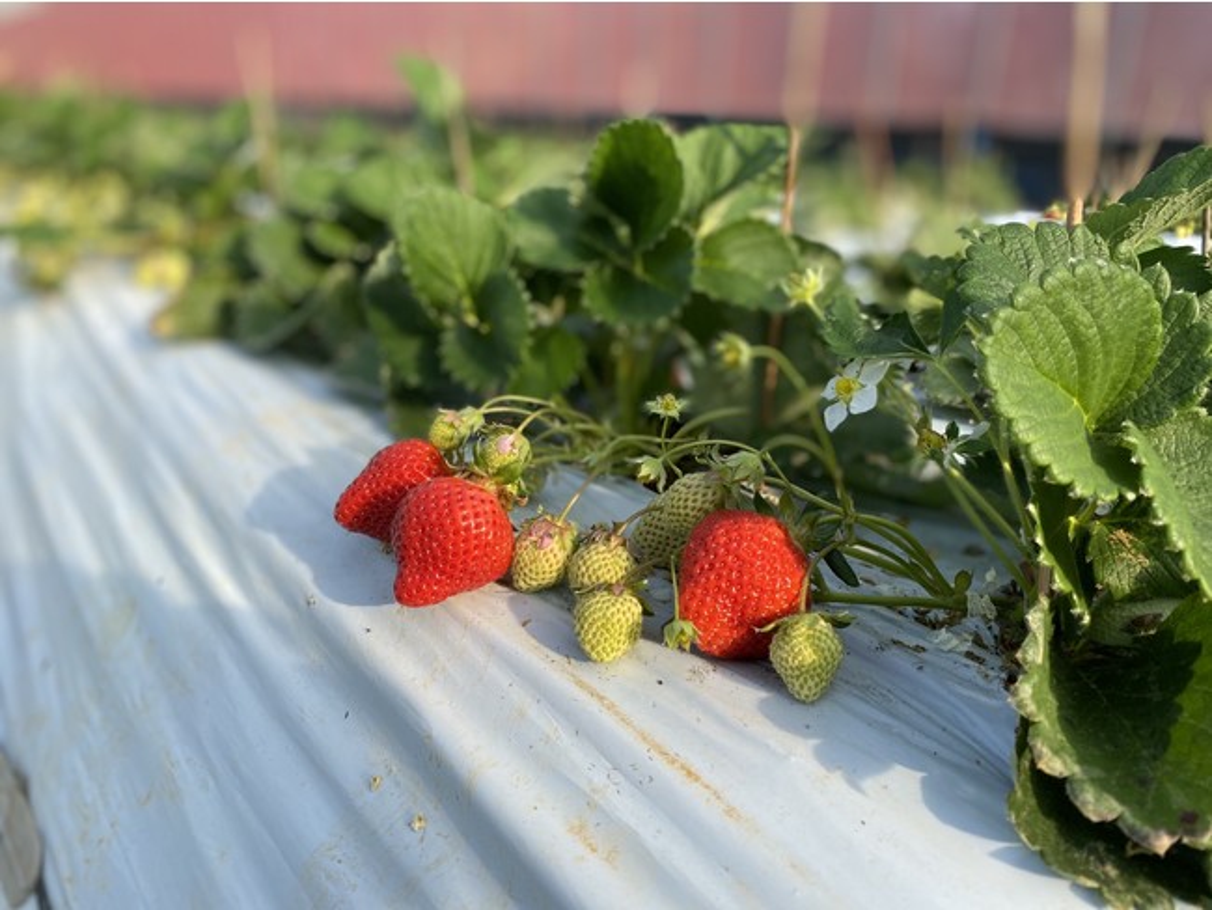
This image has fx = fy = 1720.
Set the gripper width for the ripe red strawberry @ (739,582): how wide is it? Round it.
It's about 3 cm across.
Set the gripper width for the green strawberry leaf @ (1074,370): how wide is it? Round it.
It's about 5 cm across.
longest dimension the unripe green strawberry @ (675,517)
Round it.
around 3 cm
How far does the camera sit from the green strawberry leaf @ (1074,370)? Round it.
About 41 cm from the camera.
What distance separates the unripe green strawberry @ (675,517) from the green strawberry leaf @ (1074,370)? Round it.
About 11 cm, straight-line.
